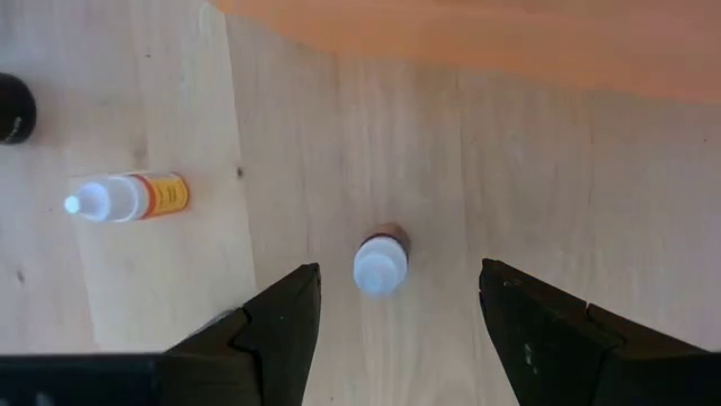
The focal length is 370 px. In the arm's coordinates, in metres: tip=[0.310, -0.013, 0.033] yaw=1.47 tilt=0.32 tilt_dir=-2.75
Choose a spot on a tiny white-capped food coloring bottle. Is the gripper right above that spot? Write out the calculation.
Tiny white-capped food coloring bottle: at (380, 265)
Where the gripper would land: (398, 264)
Gap right in the picture ≈ -0.005 m
Gap up in the picture ≈ -0.001 m
Picture right, in the arm's axes = (cos(yaw), sin(yaw)) = (cos(1.47), sin(1.47)) = (0.101, 0.995)
Picture up, in the arm's axes = (-sin(yaw), cos(yaw)) = (-0.995, 0.101)
Move = gap right × picture right + gap up × picture up = -0.005 × (0.101, 0.995) + (-0.001) × (-0.995, 0.101) = (0.000, -0.005) m
Goal = tip + move = (0.310, -0.013) + (0.000, -0.005) = (0.310, -0.018) m
Distance to move = √(0.000² + (-0.005)²) = 0.005 m
Lined up (within 0.02 m)? 0.005 < 0.02, so yes
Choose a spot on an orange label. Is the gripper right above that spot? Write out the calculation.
Orange label: at (168, 194)
Where the gripper would land: (398, 264)
Gap right in the picture ≈ -0.099 m
Gap up in the picture ≈ 0.022 m
Picture right, in the arm's axes = (cos(yaw), sin(yaw)) = (cos(1.47), sin(1.47)) = (0.101, 0.995)
Picture up, in the arm's axes = (-sin(yaw), cos(yaw)) = (-0.995, 0.101)
Move = gap right × picture right + gap up × picture up = -0.099 × (0.101, 0.995) + 0.022 × (-0.995, 0.101) = (-0.032, -0.096) m
Goal = tip + move = (0.310, -0.013) + (-0.032, -0.096) = (0.278, -0.109) m
Distance to move = √((-0.032)² + (-0.096)²) = 0.101 m
Lined up (within 0.02 m)? 0.101 ≥ 0.02, so no
